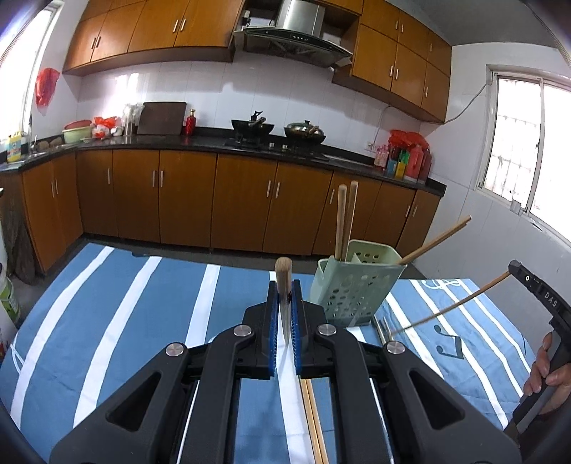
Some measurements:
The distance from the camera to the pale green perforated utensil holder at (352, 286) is 302 mm.
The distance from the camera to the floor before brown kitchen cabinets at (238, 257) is 1556 mm.
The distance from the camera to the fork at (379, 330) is 347 mm.
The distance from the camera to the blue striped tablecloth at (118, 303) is 273 mm.
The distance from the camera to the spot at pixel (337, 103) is 1686 mm.
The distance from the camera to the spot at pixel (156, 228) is 1344 mm.
